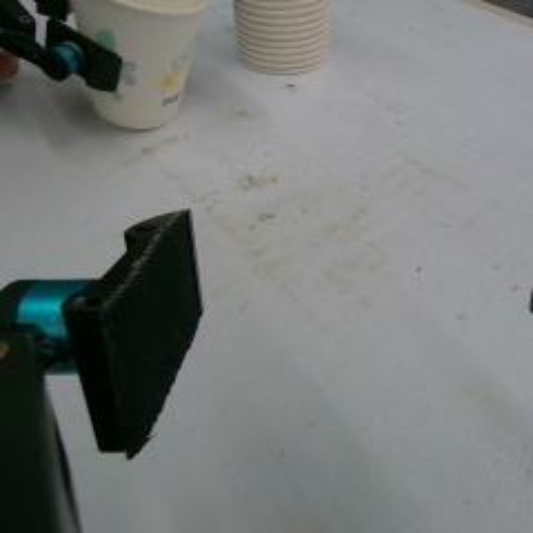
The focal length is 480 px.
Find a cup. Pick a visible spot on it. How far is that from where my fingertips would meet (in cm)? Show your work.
Where the fingertips would meet: at (366, 294), depth ≈ 11.2 cm
Cup: at (280, 25), depth ≈ 34.0 cm
Forward = object depth - fingertip depth = 34.0 - 11.2 = 22.8 cm
Right of the fingertips ≈ -4.2 cm
Down from the fingertips ≈ -17.6 cm
Total distance = sqrt(forward^2 + right^2 + down^2) = sqrt(22.8^2 + (-4.2)^2 + (-17.6)^2) = 29.1 cm
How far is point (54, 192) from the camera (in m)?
0.262
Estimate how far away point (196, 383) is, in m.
0.185
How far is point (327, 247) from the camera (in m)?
0.237
